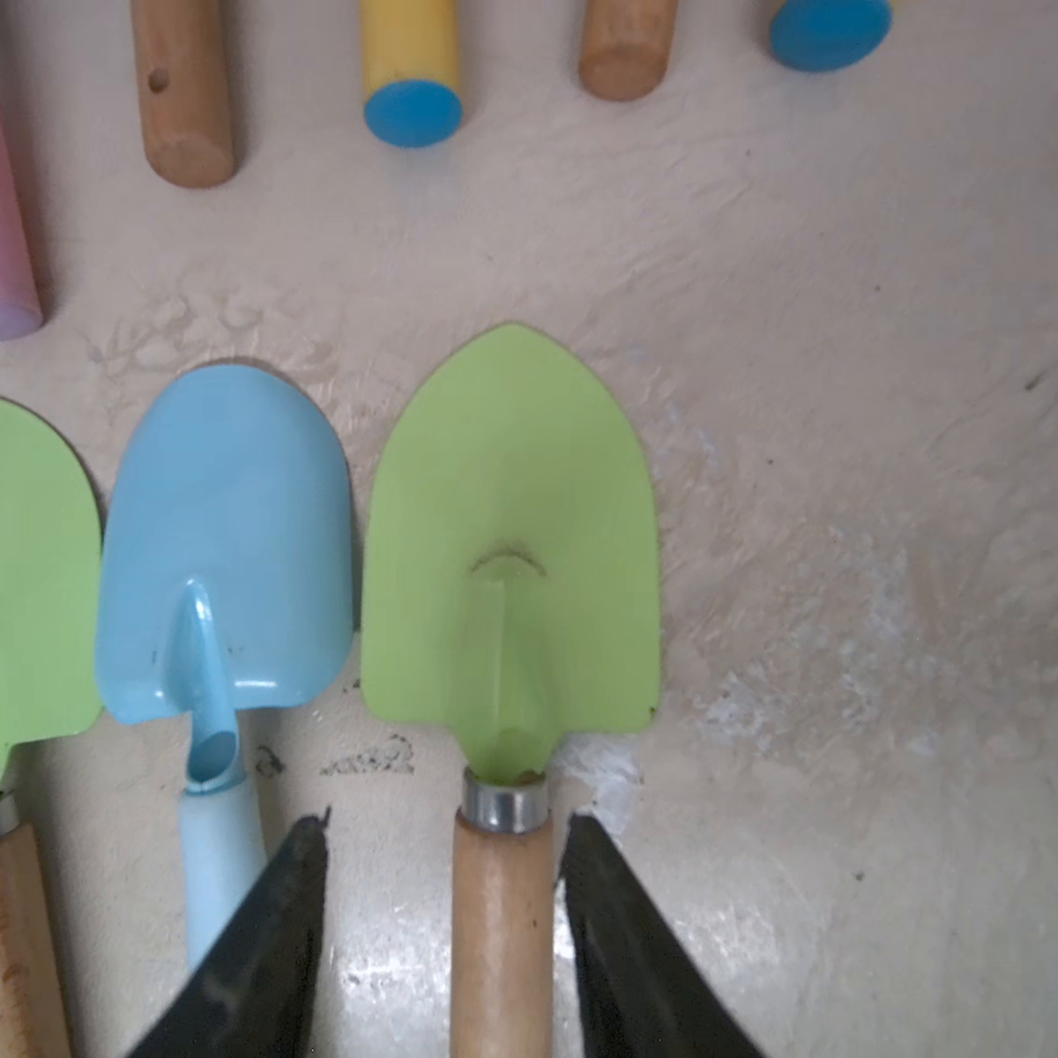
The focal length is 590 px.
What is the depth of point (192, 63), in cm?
15.5
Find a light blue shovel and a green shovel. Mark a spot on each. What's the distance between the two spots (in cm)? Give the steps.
Light blue shovel: pixel (224, 604), depth ~ 14.2 cm
Green shovel: pixel (512, 582), depth ~ 14.0 cm
Offset in the image plane ~ 6.9 cm
Depth offset = 14.2 - 14.0 = 0.2 cm
Distance = sqrt(offset in the image plane**2 + depth offset**2) = sqrt(6.9**2 + 0.2**2) = 6.9 cm
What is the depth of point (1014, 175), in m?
0.14
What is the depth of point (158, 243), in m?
0.17
